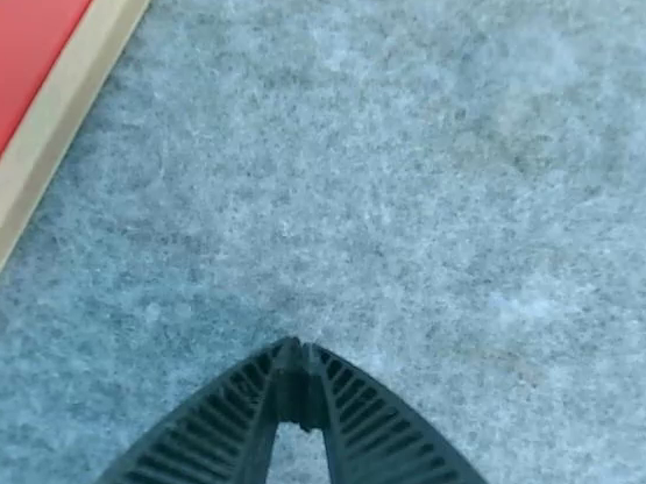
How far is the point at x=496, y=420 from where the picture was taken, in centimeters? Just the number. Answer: 13
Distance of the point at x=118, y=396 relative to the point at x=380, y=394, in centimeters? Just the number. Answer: 7
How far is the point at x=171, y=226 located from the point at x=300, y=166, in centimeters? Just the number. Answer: 4
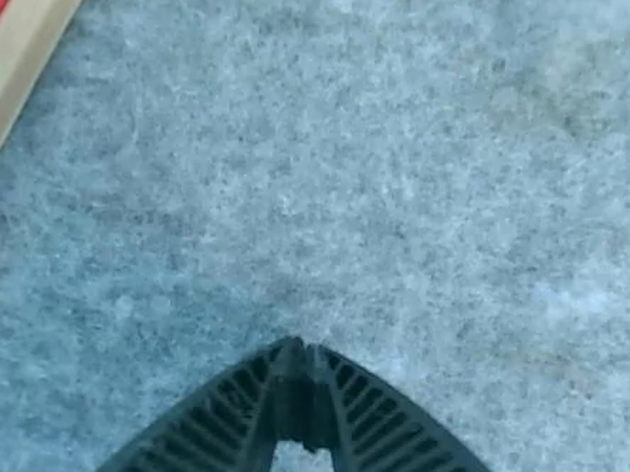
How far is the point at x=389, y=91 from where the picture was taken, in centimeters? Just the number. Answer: 15
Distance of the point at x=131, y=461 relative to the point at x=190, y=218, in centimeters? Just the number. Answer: 7
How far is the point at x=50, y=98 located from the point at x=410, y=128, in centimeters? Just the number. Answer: 9
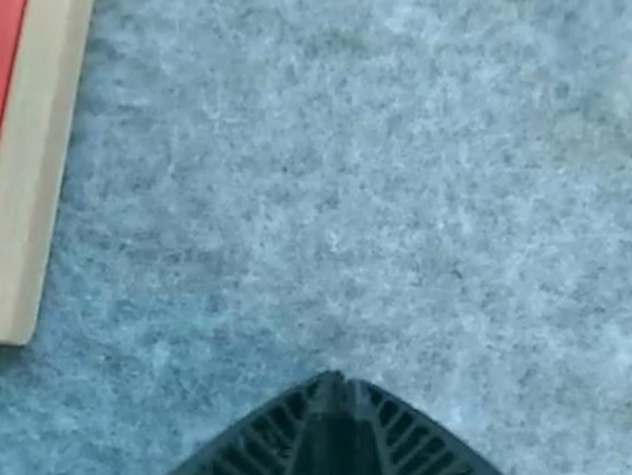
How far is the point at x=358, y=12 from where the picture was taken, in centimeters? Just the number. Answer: 16
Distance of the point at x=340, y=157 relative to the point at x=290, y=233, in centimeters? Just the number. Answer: 2
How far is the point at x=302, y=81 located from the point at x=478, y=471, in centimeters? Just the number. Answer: 9
